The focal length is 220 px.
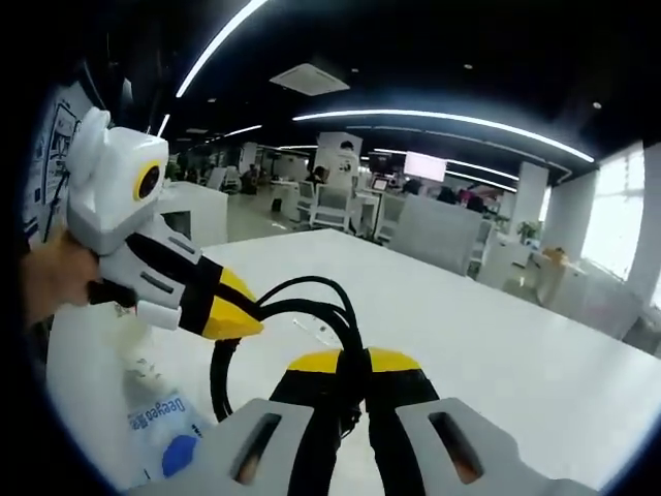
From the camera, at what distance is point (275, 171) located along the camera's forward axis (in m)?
4.920

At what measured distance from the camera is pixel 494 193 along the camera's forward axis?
4.355m

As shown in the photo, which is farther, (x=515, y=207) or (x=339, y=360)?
(x=515, y=207)

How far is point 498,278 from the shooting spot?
2.421 meters

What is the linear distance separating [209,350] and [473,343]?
49.2 cm

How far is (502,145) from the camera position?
3.663 meters

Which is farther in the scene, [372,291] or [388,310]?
[372,291]

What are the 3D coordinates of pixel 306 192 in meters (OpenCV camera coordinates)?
(-0.696, -0.939, 3.331)

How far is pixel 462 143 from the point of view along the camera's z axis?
4.318 metres

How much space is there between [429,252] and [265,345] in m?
1.003

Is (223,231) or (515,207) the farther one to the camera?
(515,207)

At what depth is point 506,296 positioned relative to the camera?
634mm

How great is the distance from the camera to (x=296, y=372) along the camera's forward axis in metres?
0.079

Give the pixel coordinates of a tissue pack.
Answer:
(157,427)

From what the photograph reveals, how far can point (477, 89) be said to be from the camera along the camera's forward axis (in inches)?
80.50

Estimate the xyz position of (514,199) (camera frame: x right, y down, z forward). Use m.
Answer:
(3.985, -1.271, 4.130)

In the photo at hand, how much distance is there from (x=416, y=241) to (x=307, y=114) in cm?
456.9

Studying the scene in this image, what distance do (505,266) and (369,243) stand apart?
2405 millimetres
